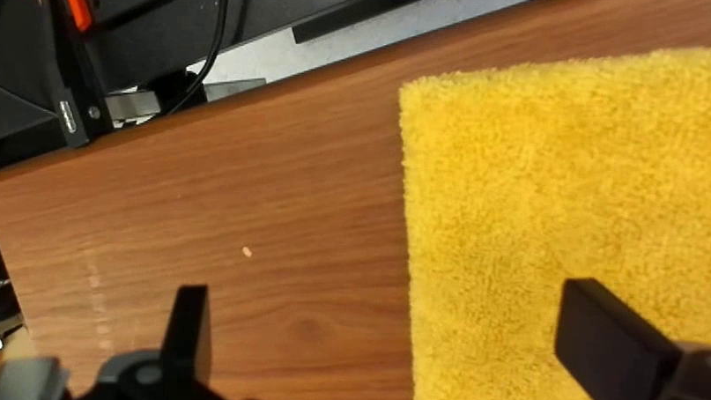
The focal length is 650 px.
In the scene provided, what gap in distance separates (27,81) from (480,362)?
33.6cm

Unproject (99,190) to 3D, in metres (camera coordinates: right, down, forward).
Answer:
(-0.152, -0.006, 0.369)

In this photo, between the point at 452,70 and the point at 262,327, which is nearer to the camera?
the point at 452,70

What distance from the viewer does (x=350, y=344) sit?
0.34 meters

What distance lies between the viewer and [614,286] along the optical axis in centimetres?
27.7

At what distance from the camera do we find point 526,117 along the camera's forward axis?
0.27 m

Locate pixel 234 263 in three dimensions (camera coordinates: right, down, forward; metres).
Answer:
(-0.066, 0.035, 0.349)

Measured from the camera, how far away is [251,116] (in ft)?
1.06

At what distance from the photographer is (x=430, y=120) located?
284 millimetres

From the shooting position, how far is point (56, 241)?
1.286ft

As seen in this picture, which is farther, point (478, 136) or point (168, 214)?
point (168, 214)

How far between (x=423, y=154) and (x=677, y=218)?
0.10 meters

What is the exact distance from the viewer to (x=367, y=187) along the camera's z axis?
312 millimetres

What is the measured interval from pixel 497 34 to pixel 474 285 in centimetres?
10.8

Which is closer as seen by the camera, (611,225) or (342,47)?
(611,225)

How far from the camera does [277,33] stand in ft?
1.15

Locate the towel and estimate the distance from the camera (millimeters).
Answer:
(558, 208), 277 millimeters

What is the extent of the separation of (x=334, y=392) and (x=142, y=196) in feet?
0.51
